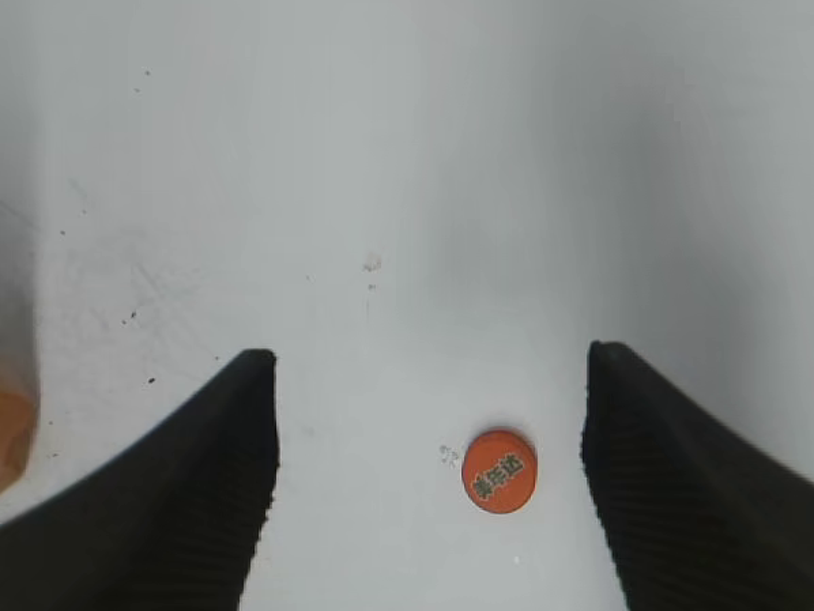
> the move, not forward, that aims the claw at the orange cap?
right 0.027 m, down 0.104 m
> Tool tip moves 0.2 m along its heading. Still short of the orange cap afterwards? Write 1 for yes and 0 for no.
0
